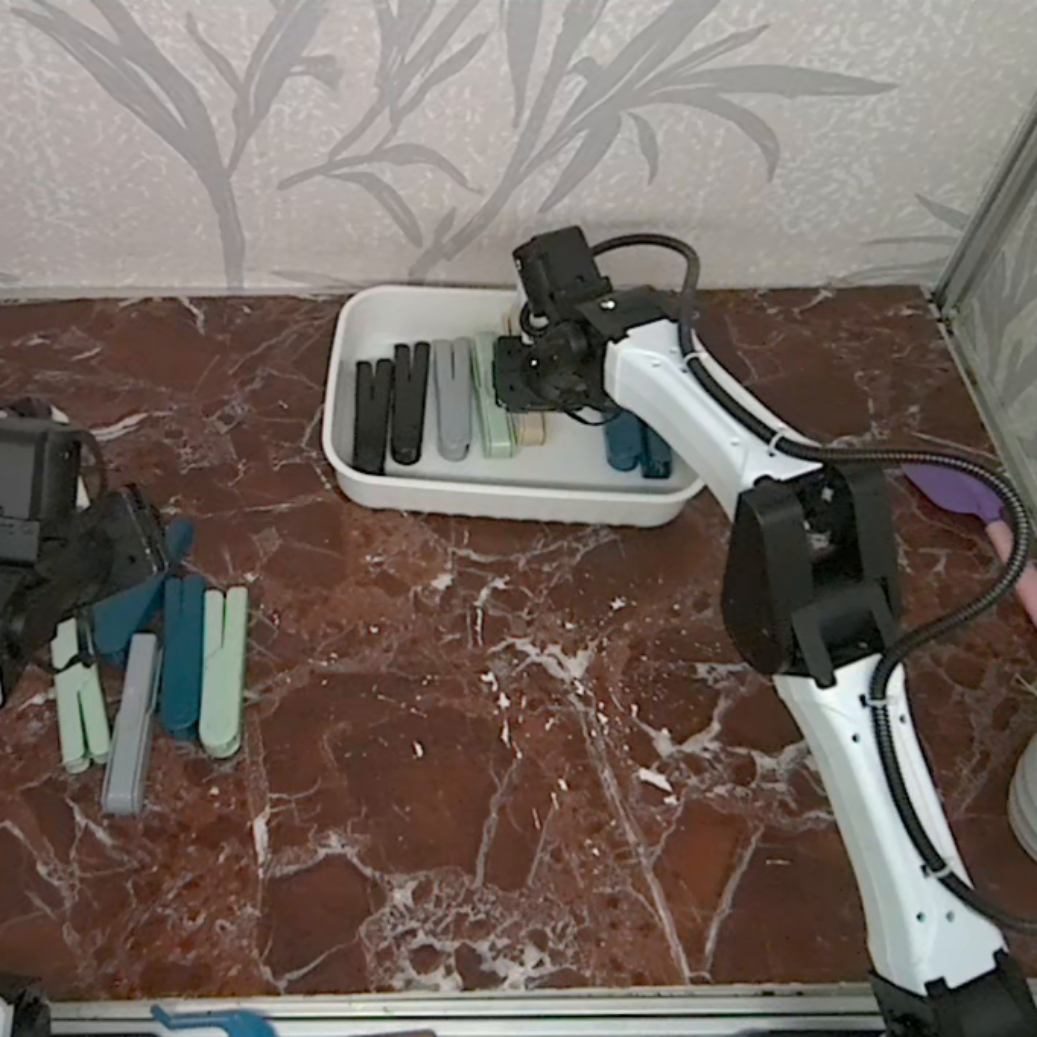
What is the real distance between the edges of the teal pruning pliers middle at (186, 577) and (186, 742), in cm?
14.2
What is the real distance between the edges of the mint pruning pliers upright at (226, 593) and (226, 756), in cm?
13.8
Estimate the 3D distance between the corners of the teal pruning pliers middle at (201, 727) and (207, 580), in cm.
12.8
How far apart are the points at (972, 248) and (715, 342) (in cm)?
29.1
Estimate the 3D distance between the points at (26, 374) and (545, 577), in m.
0.57
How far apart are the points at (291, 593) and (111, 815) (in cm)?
23.7
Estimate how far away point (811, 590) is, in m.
0.67
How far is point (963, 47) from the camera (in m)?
1.05
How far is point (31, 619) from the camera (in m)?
0.59
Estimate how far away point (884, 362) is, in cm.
117.9
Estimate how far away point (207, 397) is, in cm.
115.2
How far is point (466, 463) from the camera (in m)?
1.09
